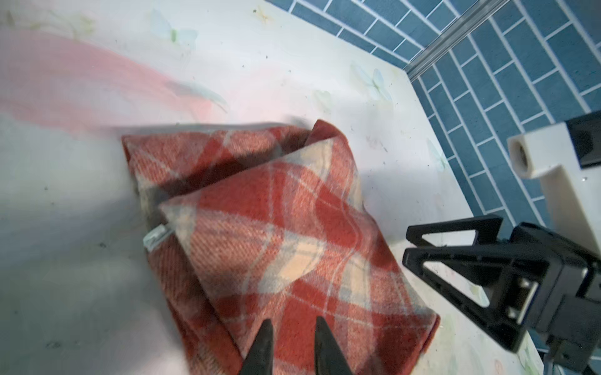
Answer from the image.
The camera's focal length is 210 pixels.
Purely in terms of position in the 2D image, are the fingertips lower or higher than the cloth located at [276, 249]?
In the 2D image, the fingertips appear lower than the cloth located at [276, 249].
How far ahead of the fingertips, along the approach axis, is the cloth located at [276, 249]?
4.1 cm in the pointing direction.
